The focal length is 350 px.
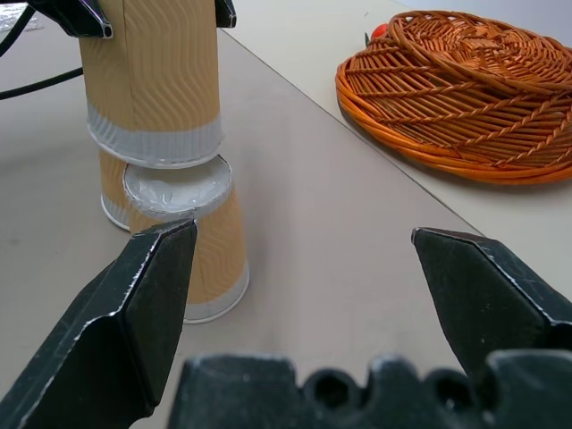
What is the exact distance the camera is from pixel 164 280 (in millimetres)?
73

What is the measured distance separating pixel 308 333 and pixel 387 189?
6.07 inches

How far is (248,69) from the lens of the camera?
437 mm

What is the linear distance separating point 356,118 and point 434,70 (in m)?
0.078

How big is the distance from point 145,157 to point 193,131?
24 millimetres

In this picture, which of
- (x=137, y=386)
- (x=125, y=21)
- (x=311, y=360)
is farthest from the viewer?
(x=311, y=360)

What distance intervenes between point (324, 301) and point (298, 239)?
5.1 cm

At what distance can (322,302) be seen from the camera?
0.218 metres

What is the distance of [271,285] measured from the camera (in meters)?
0.223

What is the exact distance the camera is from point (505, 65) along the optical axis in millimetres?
321

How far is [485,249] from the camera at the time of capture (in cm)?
7.3

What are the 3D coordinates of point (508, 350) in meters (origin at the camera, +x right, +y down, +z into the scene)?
(0.042, 0.025, 0.064)

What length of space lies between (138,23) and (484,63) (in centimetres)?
30.6

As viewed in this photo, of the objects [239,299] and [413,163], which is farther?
[413,163]

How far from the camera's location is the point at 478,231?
27.0 centimetres

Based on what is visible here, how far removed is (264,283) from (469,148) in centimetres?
20.1

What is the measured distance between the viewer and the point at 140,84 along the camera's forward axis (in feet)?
0.454

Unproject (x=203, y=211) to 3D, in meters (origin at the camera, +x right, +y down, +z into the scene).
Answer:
(-0.033, -0.001, 0.150)

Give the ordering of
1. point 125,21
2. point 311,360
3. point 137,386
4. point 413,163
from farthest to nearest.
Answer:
point 413,163 → point 311,360 → point 125,21 → point 137,386

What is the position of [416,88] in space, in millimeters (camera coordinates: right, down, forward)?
(119, -110, 308)

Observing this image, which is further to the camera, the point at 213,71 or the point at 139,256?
the point at 213,71

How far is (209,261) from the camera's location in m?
0.171
